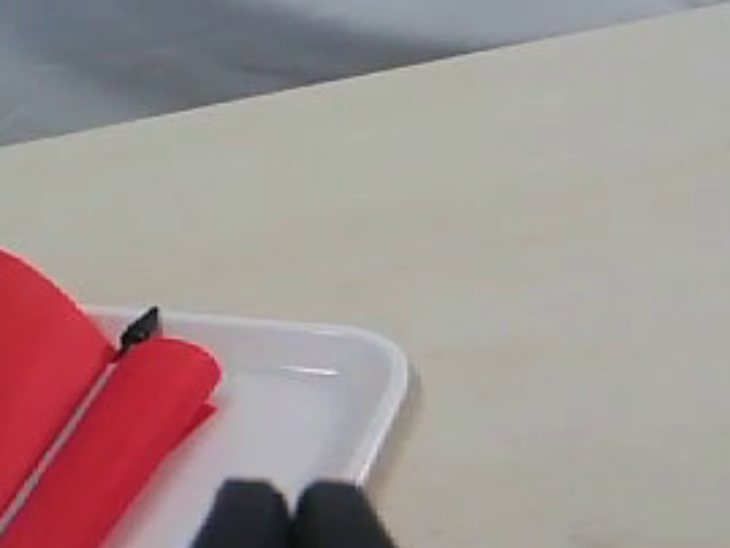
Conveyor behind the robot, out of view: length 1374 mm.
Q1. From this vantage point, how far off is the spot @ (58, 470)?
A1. 16.8 in

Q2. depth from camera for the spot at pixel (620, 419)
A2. 17.1 in

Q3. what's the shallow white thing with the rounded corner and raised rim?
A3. It's a white tray.

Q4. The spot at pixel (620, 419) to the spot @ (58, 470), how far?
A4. 7.1 in

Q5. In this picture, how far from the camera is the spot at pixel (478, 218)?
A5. 21.8 in

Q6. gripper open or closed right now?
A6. closed, or very nearly

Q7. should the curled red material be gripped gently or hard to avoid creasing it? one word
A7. Gently

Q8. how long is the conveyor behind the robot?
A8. 1374 mm

